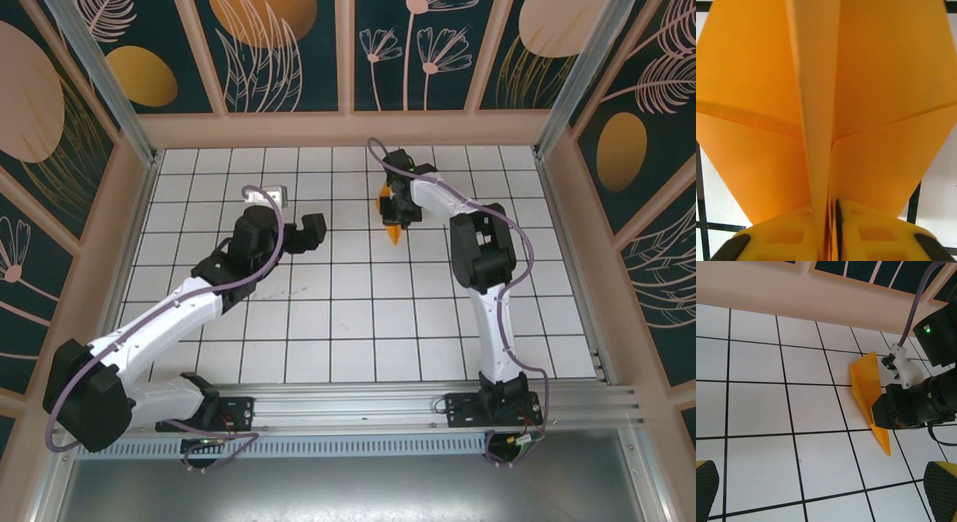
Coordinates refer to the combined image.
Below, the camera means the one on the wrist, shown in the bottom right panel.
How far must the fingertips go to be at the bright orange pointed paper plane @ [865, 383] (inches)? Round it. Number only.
14
